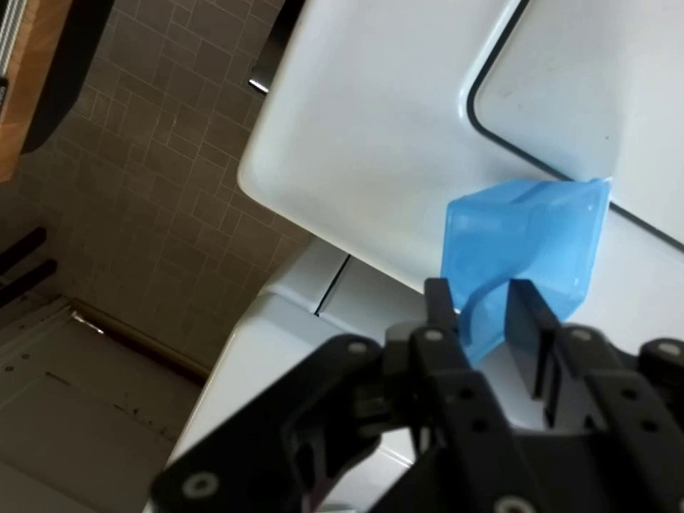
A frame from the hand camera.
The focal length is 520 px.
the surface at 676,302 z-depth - 10 inches
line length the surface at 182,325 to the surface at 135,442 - 12 inches
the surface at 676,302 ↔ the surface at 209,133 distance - 45 inches
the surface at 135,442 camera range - 52 inches
